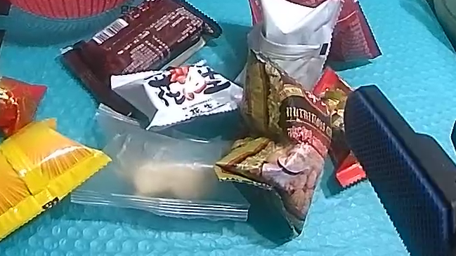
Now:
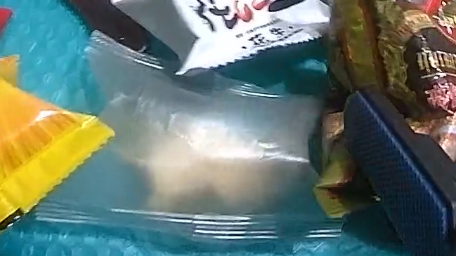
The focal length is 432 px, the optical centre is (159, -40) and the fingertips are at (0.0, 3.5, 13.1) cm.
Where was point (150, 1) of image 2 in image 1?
[133, 88]
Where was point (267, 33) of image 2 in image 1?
[202, 107]
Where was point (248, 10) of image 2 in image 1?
[191, 93]
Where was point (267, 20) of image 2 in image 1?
[203, 99]
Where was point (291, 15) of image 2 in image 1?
[218, 96]
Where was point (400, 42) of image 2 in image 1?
[279, 100]
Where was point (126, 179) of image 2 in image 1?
[120, 184]
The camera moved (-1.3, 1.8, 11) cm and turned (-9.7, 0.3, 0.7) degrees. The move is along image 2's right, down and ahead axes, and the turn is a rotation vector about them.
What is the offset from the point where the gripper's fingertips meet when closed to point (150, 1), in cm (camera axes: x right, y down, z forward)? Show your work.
Match in image 1: (133, 88)
Lens distortion: too large to triangulate
Estimated depth ≈ 14.5 cm
Right of the camera = (x - centre x) · depth / focal length = (150 - 159) · 14.5 / 432 = -0.3 cm
Down from the camera = (y - centre y) · depth / focal length = (1 - (-40)) · 14.5 / 432 = 1.4 cm
Offset = (right, down, depth) - fingertips = (-0.3, 1.4, 14.5) - (0.0, 3.5, 13.1) = (-0.3, -2.1, 1.4) cm
Would closing now pinch that exact spot? no
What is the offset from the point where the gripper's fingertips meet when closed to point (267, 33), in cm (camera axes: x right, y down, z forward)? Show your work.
Match in image 1: (202, 107)
Lens distortion: small
With the camera's turn undone = (202, 107) rotated by (9.7, -0.3, -0.7) degrees = (199, 29)
Disparity in x = 199 - 267 = -68 px
Pixels from centre = 199 - 159 = 40 px
Depth = (focal length · move right - pixels from centre · move ahead) / disparity = (432 · (-1.3) - 40 · 11) / (-68) = (-561.6 - 440) / (-68) = -1001.6 / (-68) = 14.7 cm
Right of the camera ≈ 3.8 cm
Down from the camera ≈ 2.6 cm
Offset = (right, down, depth) - fingertips = (3.8, 2.6, 14.7) - (0.0, 3.5, 13.1) = (3.8, -0.9, 1.6) cm
Would closing now pinch that exact spot? no
